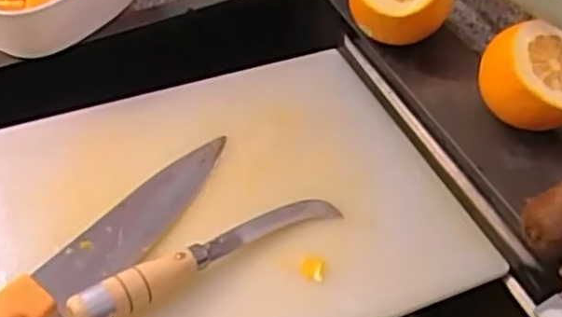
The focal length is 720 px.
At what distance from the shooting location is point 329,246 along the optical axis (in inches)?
20.75

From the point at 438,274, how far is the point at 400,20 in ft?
0.646

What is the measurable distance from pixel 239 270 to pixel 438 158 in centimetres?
18.1

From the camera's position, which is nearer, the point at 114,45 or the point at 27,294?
the point at 27,294

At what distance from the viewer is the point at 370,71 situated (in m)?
0.615

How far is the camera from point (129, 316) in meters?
0.461

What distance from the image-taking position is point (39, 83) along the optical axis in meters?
0.605

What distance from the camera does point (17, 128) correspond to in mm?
576

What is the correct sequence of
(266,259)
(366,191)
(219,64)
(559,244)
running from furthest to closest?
(219,64) → (366,191) → (266,259) → (559,244)

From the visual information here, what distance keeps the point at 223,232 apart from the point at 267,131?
0.125m

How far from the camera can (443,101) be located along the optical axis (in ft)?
1.980

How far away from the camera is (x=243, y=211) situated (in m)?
0.528

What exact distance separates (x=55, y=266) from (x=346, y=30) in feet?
1.081

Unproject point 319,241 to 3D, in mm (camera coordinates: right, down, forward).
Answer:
(27, 59, 528)

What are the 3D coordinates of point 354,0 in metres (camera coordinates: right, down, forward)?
(0.059, -0.128, 0.579)

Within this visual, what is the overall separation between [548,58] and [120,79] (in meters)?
0.341

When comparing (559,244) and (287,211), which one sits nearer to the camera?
(559,244)

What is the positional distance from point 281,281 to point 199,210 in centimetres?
8.1

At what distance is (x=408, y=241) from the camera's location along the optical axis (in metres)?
0.536

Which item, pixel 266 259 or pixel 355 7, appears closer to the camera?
pixel 266 259

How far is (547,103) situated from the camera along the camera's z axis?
0.491 m

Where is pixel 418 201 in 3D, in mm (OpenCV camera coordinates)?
(105, 32, 559)

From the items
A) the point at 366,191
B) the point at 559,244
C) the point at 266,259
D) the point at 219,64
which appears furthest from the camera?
the point at 219,64
